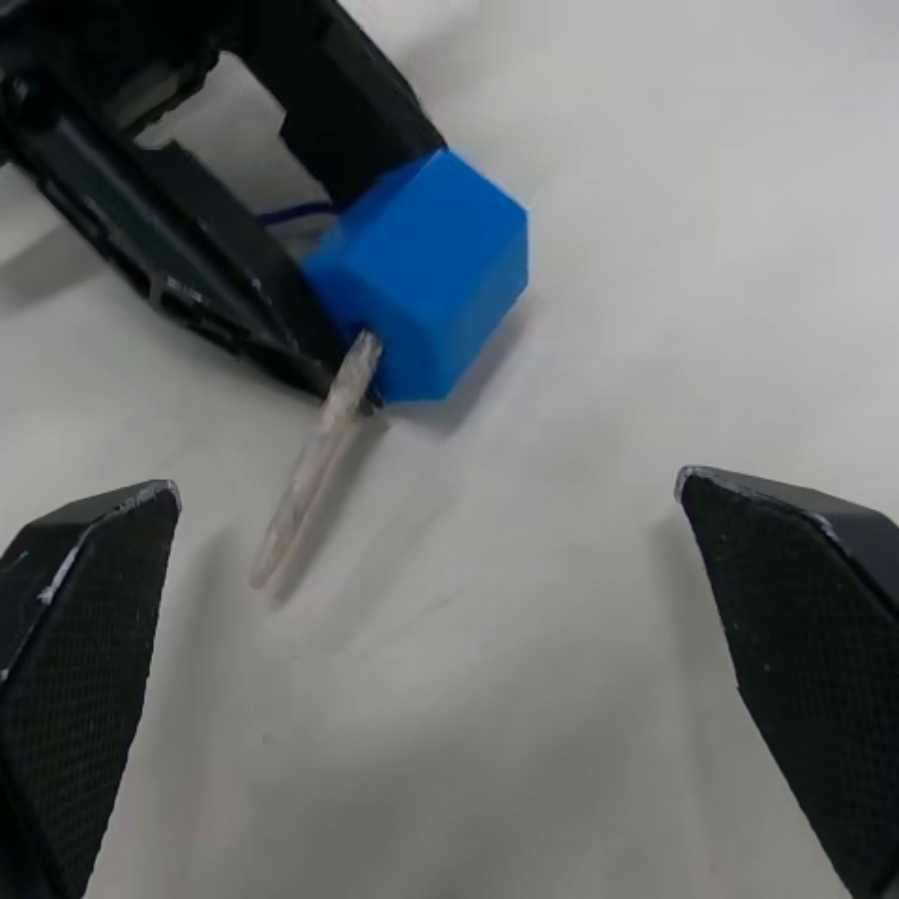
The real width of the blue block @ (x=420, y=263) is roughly 3.2 cm.
